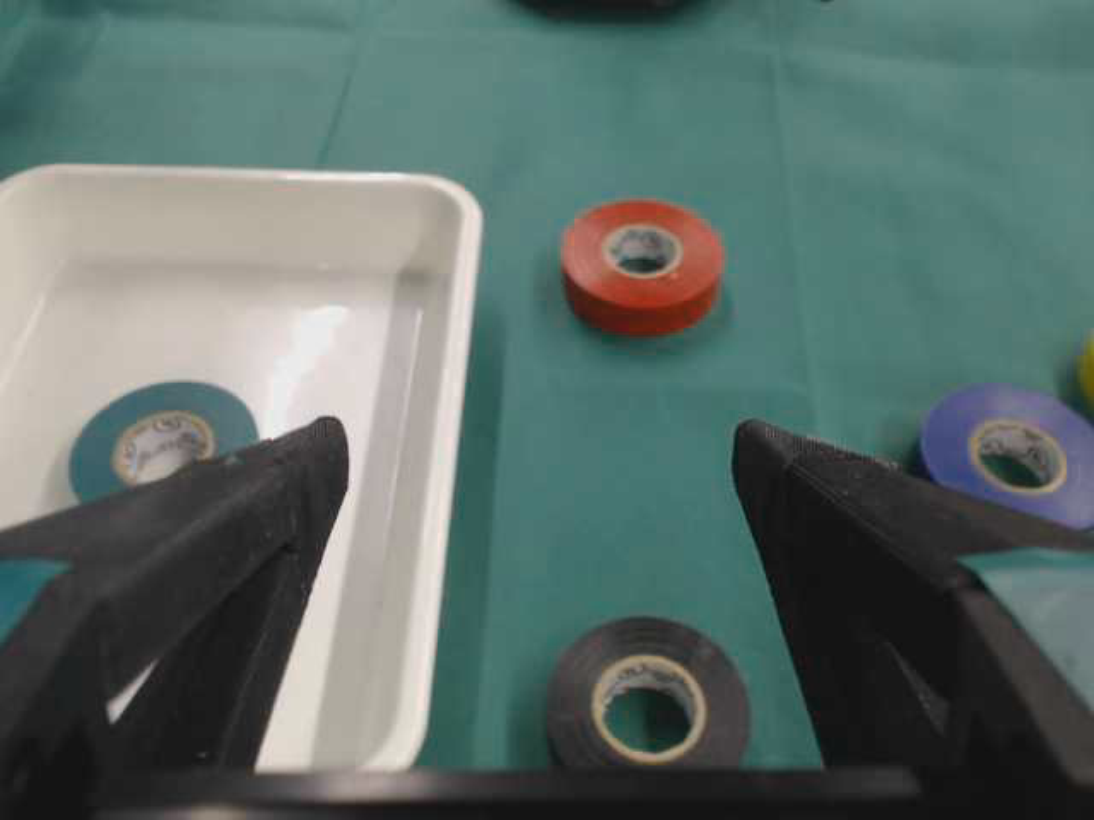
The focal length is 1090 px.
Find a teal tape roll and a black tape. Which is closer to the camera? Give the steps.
Teal tape roll: pixel (168, 426), depth ≈ 43.4 cm
Black tape: pixel (590, 670), depth ≈ 36.7 cm
Depths: 36.7 < 43.4
Answer: black tape
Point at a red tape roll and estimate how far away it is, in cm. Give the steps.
Position in the image: (643, 263)
Edge pixels: (563, 267), (722, 267)
Apparent size = 722 − 563 = 159 px
Real size ≈ 7.3 cm
Distance from the camera = focal length × real size / apparent size = 1090 × 7.3 / 159 = 50.0 cm
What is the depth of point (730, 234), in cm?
54.0
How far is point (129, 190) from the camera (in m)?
0.50
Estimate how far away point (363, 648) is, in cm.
39.0
